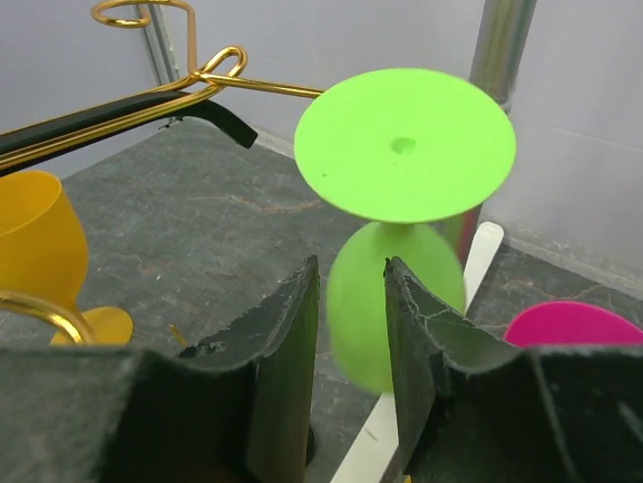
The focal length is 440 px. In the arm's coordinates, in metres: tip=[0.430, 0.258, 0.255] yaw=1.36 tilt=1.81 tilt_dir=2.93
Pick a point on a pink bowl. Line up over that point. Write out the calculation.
Pink bowl: at (555, 322)
Where the gripper would land: (351, 268)
Error right in the image ≈ 0.113 m
Error up in the image ≈ 0.045 m (measured parallel to the ground, though from here the point appears below the landing spot)
Image right, in the arm's axes = (cos(yaw), sin(yaw)) = (cos(1.36), sin(1.36)) = (0.209, 0.978)
Image up, in the arm's axes = (-sin(yaw), cos(yaw)) = (-0.978, 0.209)
Move = error right * image right + error up * image up = 0.113 * (0.209, 0.978) + 0.045 * (-0.978, 0.209) = (-0.020, 0.120) m
New position = tip + move = (0.430, 0.258) + (-0.020, 0.120) = (0.410, 0.378) m
Length of the move = sqrt((-0.020)^2 + 0.120^2) = 0.122 m
Already lined up (within 0.02 m)? 0.122 >= 0.02, so no
